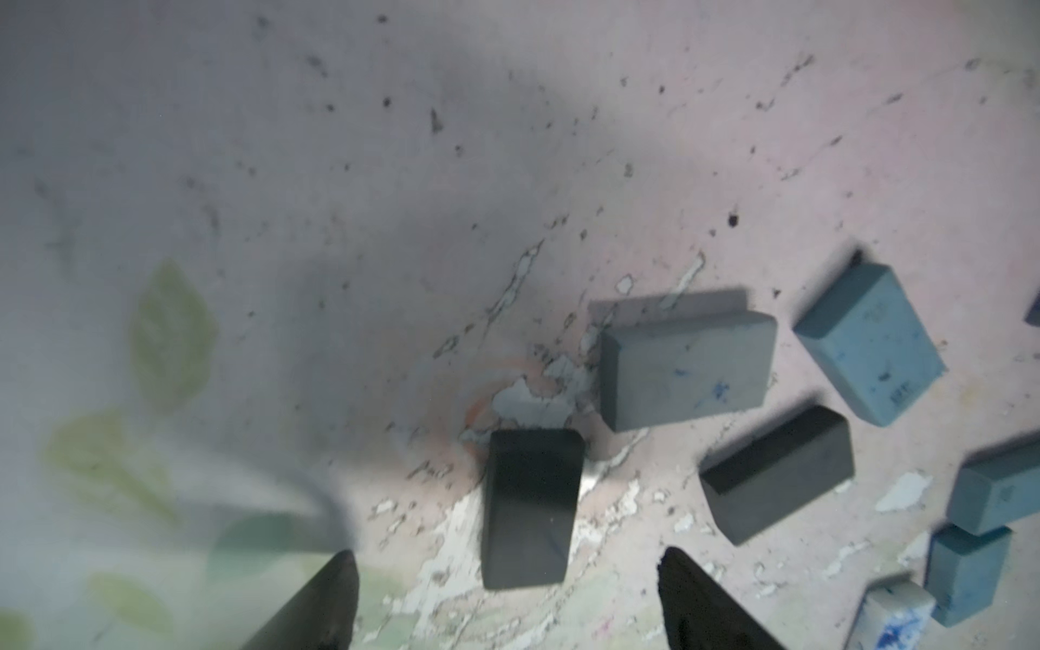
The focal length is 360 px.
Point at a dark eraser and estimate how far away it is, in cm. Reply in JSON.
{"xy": [796, 461], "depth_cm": 10.8}
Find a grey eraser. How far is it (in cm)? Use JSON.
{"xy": [680, 371], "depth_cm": 9.0}
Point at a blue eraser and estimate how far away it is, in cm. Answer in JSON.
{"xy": [861, 332], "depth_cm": 9.9}
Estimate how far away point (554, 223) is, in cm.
8.1
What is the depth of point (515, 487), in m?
0.09
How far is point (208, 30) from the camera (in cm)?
6.1
